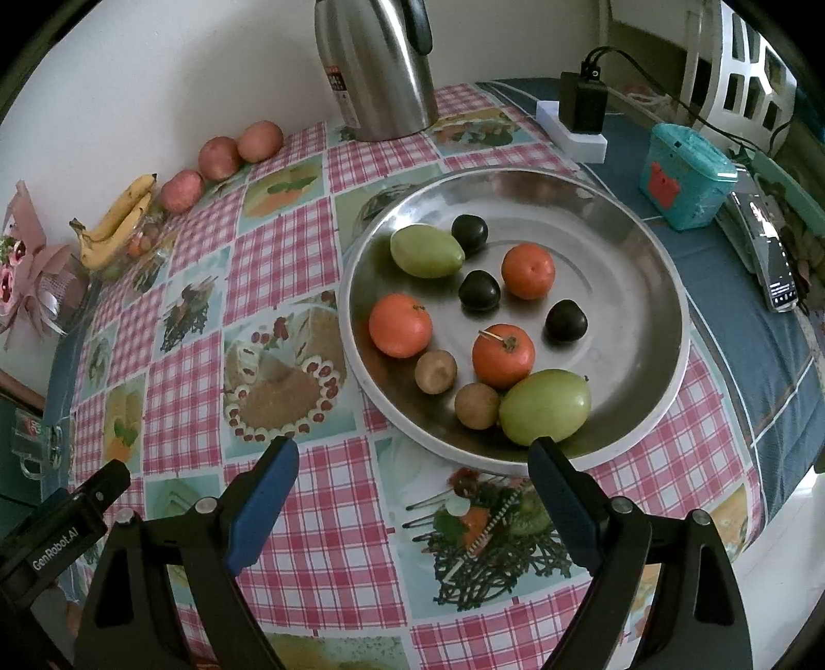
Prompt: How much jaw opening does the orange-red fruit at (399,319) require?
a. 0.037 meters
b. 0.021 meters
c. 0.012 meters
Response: a. 0.037 meters

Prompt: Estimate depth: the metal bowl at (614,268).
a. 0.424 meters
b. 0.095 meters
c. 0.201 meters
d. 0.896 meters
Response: c. 0.201 meters

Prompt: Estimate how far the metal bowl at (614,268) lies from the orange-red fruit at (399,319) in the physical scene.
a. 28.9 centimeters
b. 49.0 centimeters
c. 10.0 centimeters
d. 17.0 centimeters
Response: d. 17.0 centimeters

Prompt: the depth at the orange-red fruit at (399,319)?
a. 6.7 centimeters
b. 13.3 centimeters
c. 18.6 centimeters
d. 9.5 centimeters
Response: c. 18.6 centimeters

